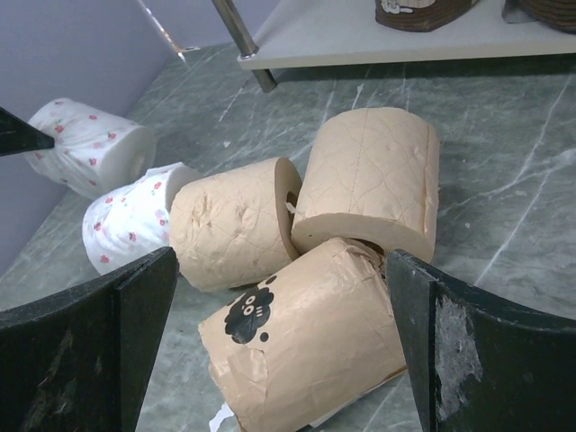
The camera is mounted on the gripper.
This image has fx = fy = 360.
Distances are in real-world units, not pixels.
Prompt: How far is it from the spot at pixel <13, 278> over to the spot at pixel <275, 119>? A rough figure will do. Spell it out.
Response: Four hundred eighty-eight millimetres.

Prompt: What's the depth to the spot at pixel <101, 68>? A rough figure will do. Spell it out.
Response: Six hundred ninety-five millimetres.

Prompt: Looking at this photo, what's the depth of the spot at pixel <13, 278>? A rough figure will do. Spell it out.
Response: Five hundred sixty millimetres.

Prompt: Tell me the distance from the camera to the spot at pixel <320, 246>. A rough figure will do. Spell it out.
Response: Two hundred fifty-eight millimetres.

Prompt: How far is the spot at pixel <275, 119> from where the picture was taken? A rough figure will do. Spell it out.
Response: Five hundred fourteen millimetres.

Prompt: What is the distance between the camera and the spot at pixel <552, 32>? A rough figure will do. Spell it out.
Response: Three hundred fourteen millimetres.

Prompt: So how far away from us is the spot at pixel <293, 175> in this picture? A rough figure will do. Spell it out.
Response: Three hundred forty-five millimetres.

